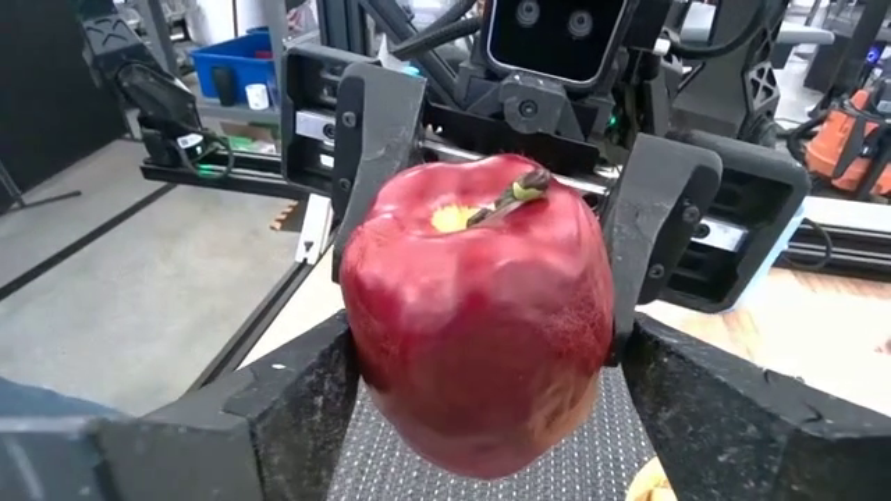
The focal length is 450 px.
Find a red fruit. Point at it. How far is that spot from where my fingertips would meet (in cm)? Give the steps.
Where the fingertips would meet: pixel (496, 331), depth ≈ 10.9 cm
Red fruit: pixel (478, 301), depth ≈ 7.9 cm
Ahead = object depth - fingertip depth = 7.9 - 10.9 = -3.0 cm
Right of the fingertips ≈ -0.6 cm
Down from the fingertips ≈ -1.0 cm
Distance = √(ahead² + right² + down²) = √((-3.0)² + (-0.6)² + (-1.0)²) = 3.2 cm
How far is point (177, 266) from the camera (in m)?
1.848
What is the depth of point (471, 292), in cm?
7.9
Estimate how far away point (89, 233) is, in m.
2.033
